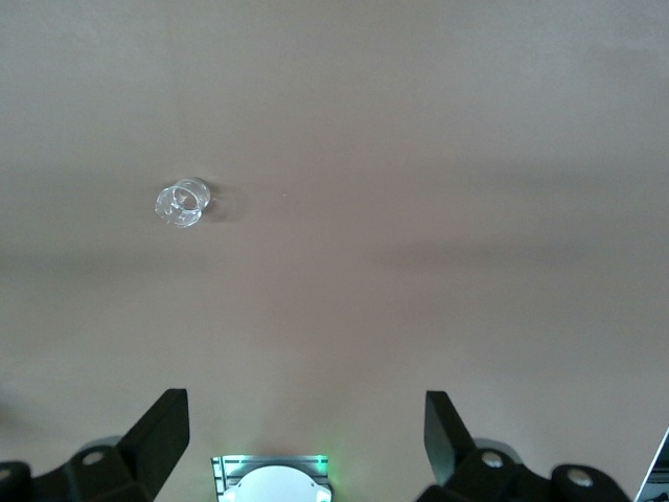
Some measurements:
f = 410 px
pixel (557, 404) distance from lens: 65.5 cm
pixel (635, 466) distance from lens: 71.7 cm
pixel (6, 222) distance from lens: 51.5 cm
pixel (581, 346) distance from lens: 61.2 cm
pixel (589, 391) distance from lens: 64.7 cm
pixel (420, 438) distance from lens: 67.8 cm
